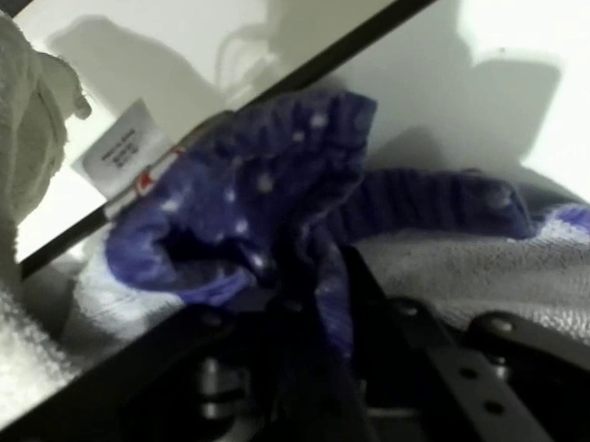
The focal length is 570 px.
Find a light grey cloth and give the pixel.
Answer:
(498,281)

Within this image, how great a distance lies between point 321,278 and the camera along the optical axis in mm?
131

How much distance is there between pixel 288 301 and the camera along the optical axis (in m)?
0.13

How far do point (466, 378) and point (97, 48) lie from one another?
64.2cm

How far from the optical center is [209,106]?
710mm

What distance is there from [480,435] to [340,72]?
0.10 meters

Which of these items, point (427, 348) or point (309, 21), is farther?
point (309, 21)

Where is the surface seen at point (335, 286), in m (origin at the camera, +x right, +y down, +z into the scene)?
(0.009, 0.015, 0.130)

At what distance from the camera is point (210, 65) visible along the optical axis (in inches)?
26.83

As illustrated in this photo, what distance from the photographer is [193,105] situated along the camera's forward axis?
0.70 meters

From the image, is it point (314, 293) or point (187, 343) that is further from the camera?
point (314, 293)

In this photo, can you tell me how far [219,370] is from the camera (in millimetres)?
115

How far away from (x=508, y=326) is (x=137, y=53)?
0.62 m

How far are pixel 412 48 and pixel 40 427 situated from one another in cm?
12.4

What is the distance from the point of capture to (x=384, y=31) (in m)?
0.15

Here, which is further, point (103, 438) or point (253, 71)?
point (253, 71)

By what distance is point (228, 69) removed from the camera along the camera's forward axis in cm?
68.8

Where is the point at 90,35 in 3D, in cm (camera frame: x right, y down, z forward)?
(-23.4, -21.3, 63.4)
